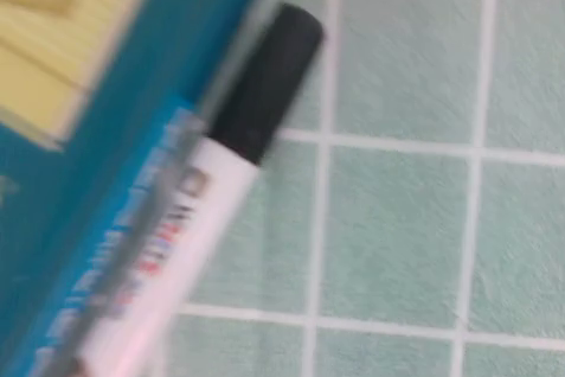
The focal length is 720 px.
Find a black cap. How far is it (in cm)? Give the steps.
Location: (254, 109)
Edge pixels: (233, 149), (305, 12)
Span in the image = √((305 − 233)² + (149 − 12)²) = 155 px
Physical span ≈ 3.7 cm
Distance from the camera = focal length × physical span / span in the image = 720 × 3.7 / 155 = 17.2 cm
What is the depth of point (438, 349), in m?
0.193
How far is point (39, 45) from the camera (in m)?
0.162
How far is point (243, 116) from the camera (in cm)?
17.4
